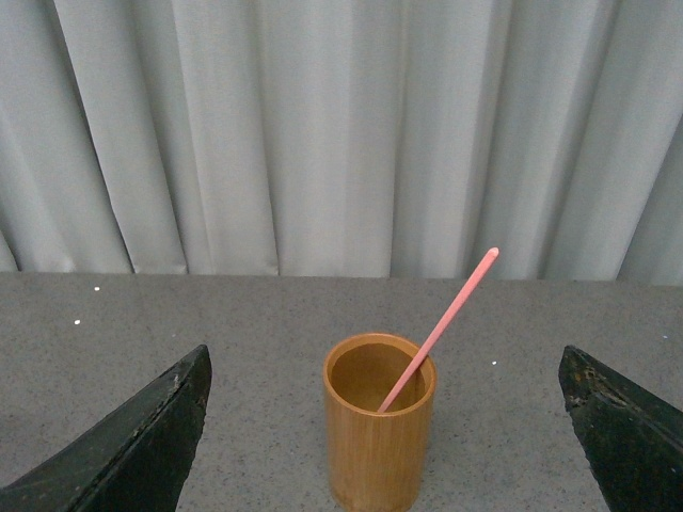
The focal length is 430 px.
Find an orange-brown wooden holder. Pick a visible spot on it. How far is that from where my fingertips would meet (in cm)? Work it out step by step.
Where the fingertips would meet: at (375, 356), depth ≈ 10.0 cm
Orange-brown wooden holder: at (376, 448), depth ≈ 29.5 cm
Ahead = object depth − fingertip depth = 29.5 − 10.0 = 19.5 cm
Right of the fingertips ≈ 1.6 cm
Down from the fingertips ≈ 10.8 cm
Distance = √(ahead² + right² + down²) = √(19.5² + 1.6² + 10.8²) = 22.3 cm
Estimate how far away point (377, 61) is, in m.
0.499
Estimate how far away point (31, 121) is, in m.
0.535
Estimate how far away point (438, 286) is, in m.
0.630
